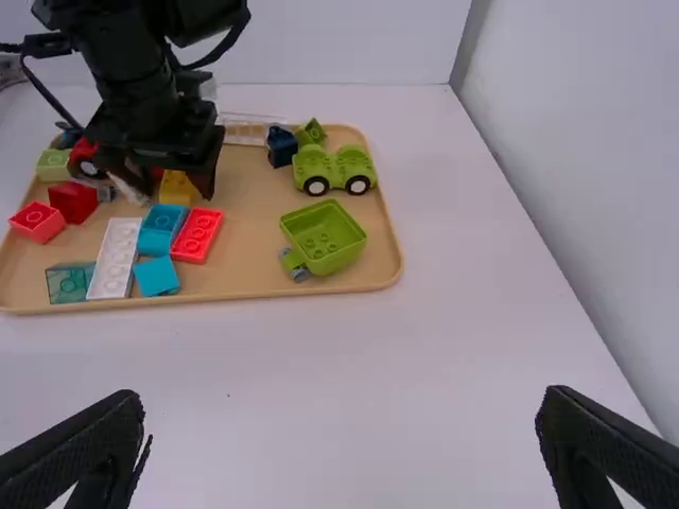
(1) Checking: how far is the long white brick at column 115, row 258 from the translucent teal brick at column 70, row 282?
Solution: roughly 4.2 centimeters
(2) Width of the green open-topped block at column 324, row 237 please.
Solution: roughly 7.5 centimeters
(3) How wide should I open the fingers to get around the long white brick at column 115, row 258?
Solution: roughly 3.5 centimeters
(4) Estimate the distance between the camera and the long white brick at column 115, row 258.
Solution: roughly 38.7 centimeters
